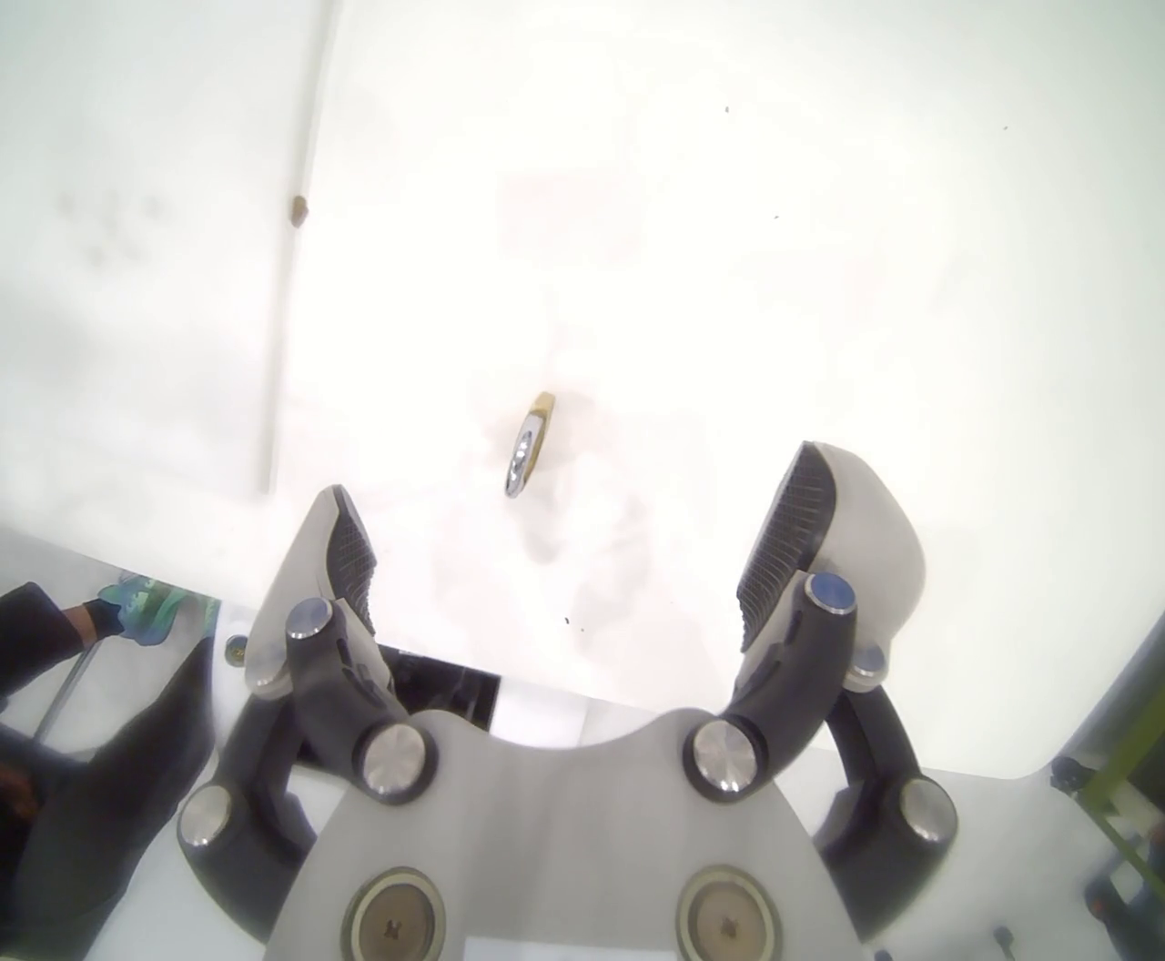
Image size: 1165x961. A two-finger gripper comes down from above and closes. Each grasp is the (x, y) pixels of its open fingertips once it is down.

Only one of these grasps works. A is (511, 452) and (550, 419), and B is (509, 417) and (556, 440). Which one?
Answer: B

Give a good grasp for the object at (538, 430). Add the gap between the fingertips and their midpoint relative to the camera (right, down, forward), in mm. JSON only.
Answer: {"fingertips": [[501, 428], [560, 449]], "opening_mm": 32, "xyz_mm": [-21, -13, 227]}

